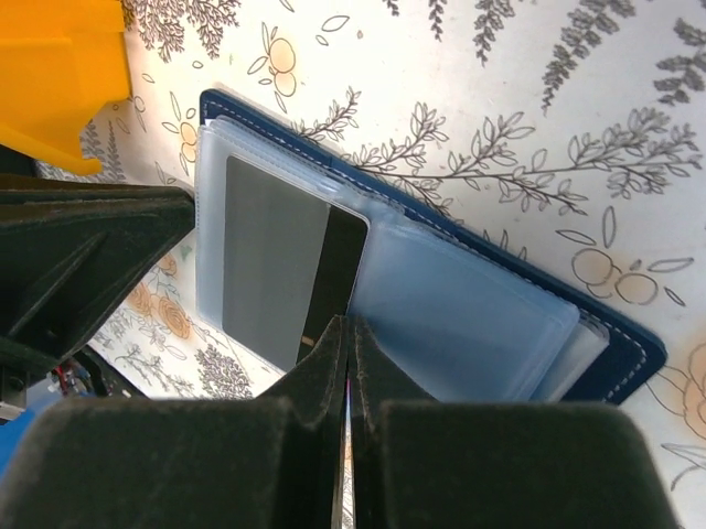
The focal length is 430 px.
the wallet at pixel (471,320) lateral side = right
end effector lateral offset to the card holder at pixel (633,355) = 7.0 centimeters right
the yellow toy bin at pixel (62,46) L/R = left
axial distance tip to the yellow toy bin at pixel (62,46) = 7.1 centimeters
